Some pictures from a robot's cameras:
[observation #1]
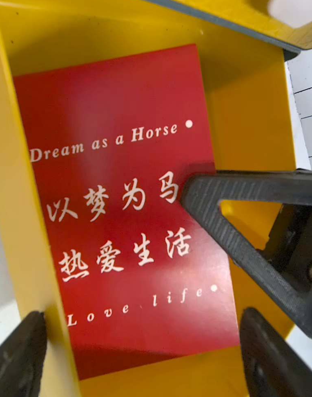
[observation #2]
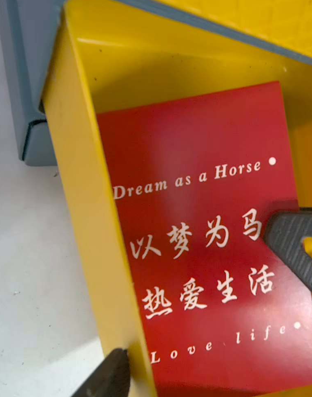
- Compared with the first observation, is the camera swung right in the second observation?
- no
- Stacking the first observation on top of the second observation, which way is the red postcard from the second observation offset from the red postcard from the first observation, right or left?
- right
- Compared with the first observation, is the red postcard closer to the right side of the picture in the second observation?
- yes
